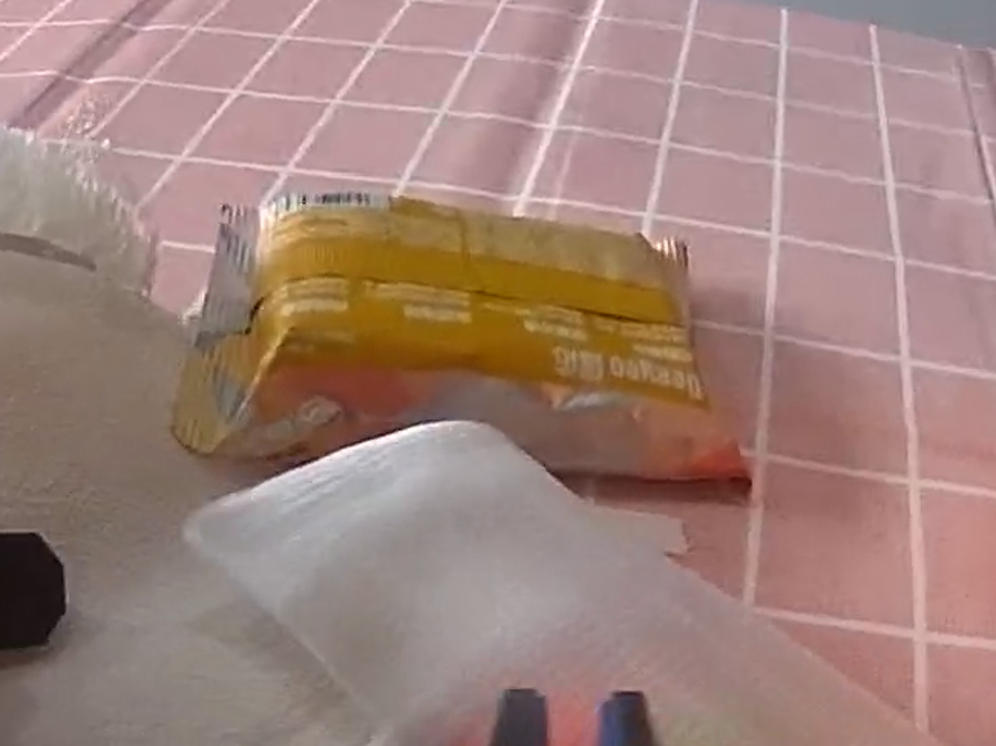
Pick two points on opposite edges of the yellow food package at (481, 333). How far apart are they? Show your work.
True span ≈ 11.3 cm
Opposite edges: (195, 320), (692, 344)
Span in pixels = √((692 − 195)² + (344 − 320)²) = 498 px
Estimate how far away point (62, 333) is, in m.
0.207
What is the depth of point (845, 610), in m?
0.239
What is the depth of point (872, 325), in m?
0.308
